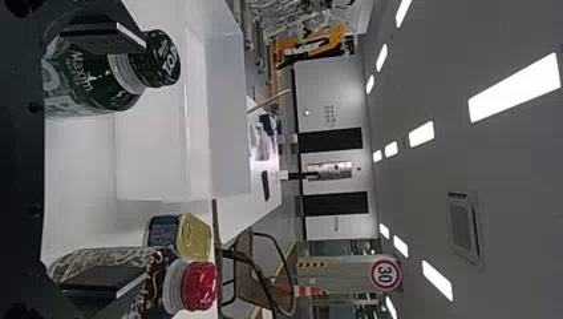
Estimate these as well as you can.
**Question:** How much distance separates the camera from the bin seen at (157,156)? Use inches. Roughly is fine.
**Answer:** 12

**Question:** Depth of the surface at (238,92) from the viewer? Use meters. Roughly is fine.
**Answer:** 0.57

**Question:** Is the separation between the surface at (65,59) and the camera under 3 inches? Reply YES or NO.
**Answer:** NO

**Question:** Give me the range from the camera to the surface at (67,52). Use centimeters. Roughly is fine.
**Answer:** 18

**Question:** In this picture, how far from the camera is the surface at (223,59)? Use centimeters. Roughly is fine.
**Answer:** 58

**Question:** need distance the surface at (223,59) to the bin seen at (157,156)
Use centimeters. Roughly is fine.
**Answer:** 34

